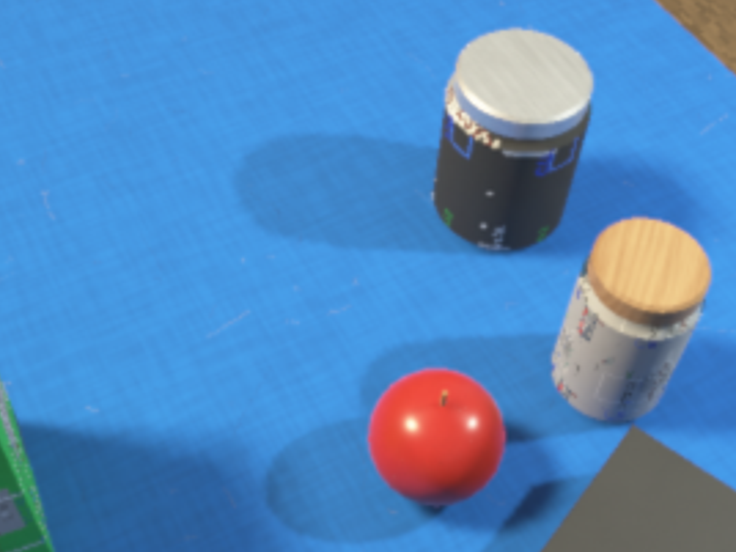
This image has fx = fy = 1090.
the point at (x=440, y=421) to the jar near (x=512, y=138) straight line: 16 cm.
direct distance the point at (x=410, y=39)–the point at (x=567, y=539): 39 cm.
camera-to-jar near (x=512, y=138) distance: 57 cm.
